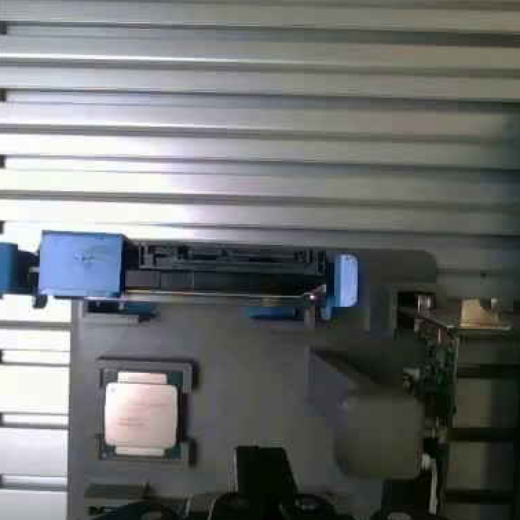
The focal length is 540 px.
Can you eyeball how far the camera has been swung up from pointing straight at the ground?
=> ~4°
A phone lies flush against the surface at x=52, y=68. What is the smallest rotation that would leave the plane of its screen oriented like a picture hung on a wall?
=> ~90°
